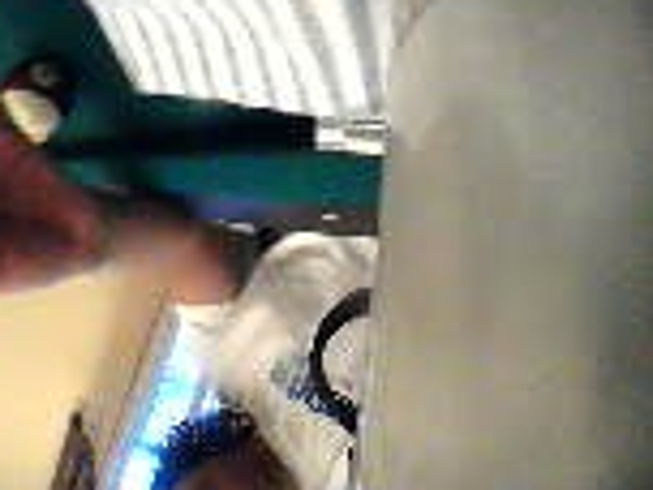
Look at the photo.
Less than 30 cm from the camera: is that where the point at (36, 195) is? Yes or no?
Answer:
yes
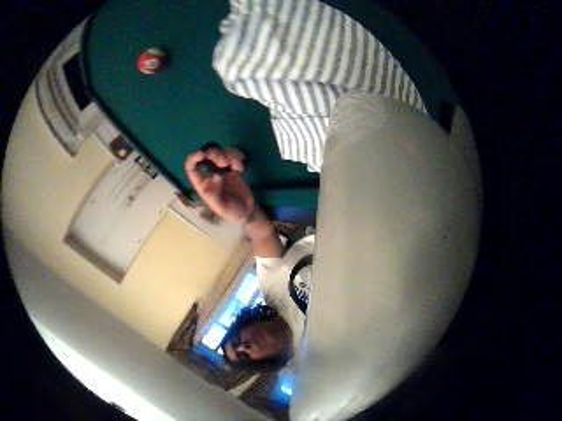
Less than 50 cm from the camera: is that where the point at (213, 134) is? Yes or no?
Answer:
yes
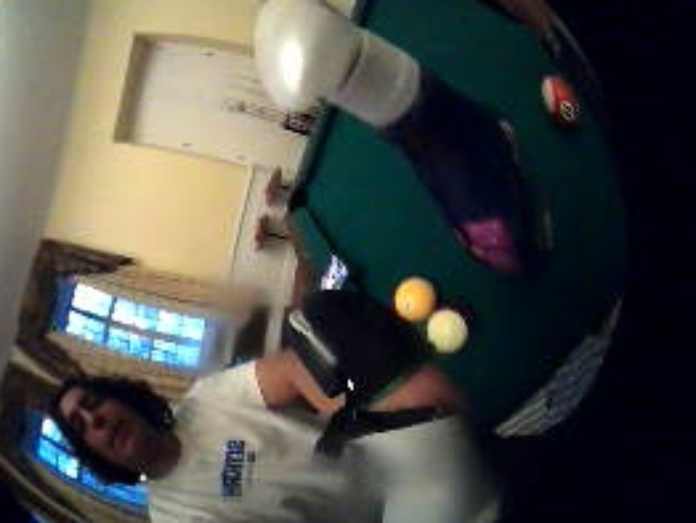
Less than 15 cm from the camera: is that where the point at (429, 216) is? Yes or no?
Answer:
no
